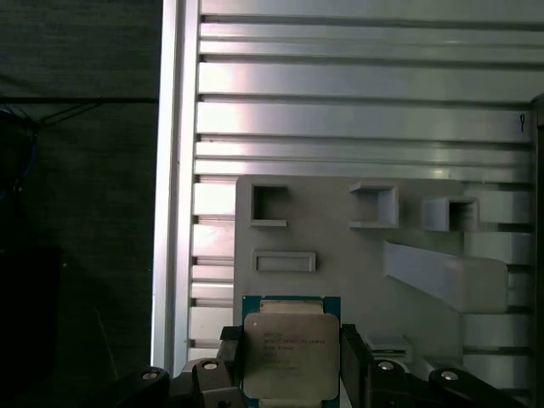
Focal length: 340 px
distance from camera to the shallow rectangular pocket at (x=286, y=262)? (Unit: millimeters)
309 millimeters
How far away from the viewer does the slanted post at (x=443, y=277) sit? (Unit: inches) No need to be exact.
8 inches
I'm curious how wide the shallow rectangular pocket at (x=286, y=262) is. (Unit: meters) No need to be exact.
0.02 meters
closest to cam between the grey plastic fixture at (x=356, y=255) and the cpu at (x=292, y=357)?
the cpu
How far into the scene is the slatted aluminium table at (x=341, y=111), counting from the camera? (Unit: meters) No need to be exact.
0.33 meters
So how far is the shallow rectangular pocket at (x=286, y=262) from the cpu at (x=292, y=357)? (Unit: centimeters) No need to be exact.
16 centimeters
